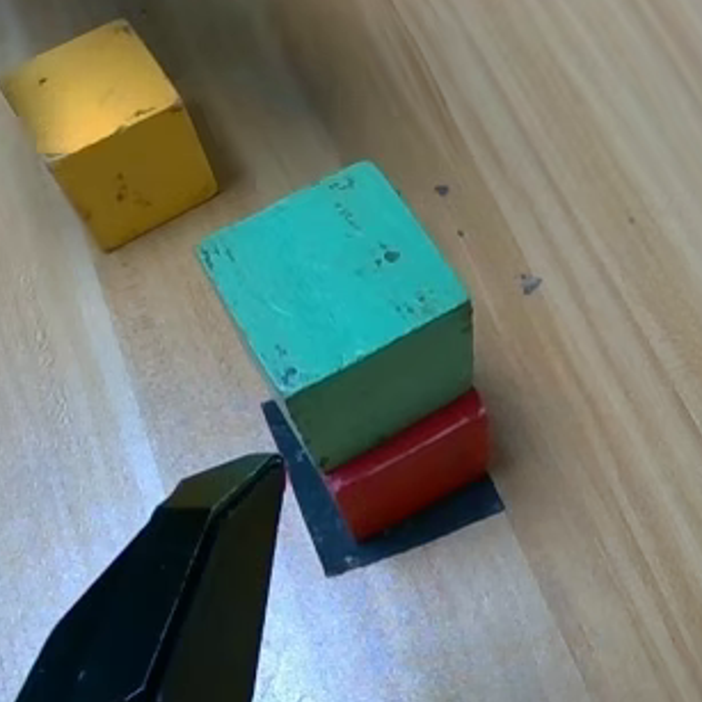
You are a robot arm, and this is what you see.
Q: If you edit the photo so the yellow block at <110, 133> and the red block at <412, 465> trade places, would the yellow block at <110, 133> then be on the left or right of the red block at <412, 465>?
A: right
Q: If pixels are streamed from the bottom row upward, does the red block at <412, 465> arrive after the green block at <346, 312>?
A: no
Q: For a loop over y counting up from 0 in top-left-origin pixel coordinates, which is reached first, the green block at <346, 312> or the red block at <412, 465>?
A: the green block
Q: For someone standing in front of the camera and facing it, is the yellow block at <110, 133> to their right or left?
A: right
